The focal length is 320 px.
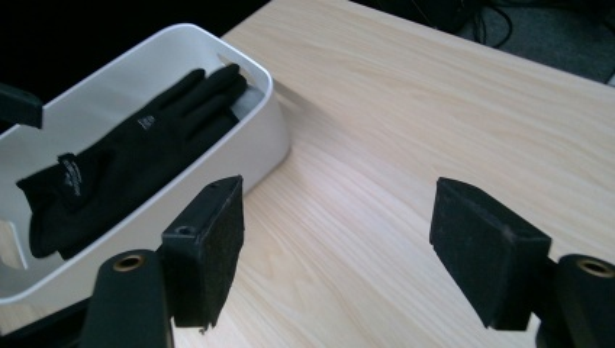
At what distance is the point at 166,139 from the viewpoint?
27.6 cm

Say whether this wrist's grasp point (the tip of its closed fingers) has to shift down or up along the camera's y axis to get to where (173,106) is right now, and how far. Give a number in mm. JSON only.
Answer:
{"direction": "up", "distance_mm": 70}

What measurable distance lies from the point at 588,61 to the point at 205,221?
1642 millimetres

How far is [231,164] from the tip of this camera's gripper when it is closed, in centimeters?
18.4

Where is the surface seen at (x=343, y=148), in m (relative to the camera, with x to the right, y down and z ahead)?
(0.039, -0.027, 0.344)

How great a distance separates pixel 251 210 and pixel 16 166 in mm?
257

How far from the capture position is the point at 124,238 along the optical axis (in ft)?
0.786

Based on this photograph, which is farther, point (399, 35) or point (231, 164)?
point (399, 35)

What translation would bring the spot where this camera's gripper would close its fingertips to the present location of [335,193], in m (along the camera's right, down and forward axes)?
(0.020, 0.013, 0.205)

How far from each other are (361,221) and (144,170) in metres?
0.196

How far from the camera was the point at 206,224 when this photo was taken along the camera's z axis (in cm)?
7.2

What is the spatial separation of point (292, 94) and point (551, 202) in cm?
29.5

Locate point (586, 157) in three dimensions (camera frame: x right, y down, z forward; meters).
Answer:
(0.254, -0.015, 0.285)

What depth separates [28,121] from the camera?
217 millimetres

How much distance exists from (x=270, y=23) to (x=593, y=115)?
43.1 cm

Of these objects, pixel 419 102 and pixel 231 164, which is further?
pixel 419 102

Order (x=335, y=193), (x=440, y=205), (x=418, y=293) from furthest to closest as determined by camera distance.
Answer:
(x=335, y=193)
(x=418, y=293)
(x=440, y=205)

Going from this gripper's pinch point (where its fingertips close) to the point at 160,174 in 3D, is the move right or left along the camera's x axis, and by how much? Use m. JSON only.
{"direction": "left", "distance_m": 0.131}

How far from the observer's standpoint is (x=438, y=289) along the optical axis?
0.830ft

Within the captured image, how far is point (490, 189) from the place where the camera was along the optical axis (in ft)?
0.943

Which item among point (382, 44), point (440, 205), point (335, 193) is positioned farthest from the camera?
point (382, 44)

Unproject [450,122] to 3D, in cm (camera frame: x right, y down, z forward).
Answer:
(15.2, -5.5, 33.4)

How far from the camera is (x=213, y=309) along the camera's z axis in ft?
0.241

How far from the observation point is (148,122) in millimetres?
289

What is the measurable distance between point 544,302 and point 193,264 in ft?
0.248

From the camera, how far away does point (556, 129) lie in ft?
1.001
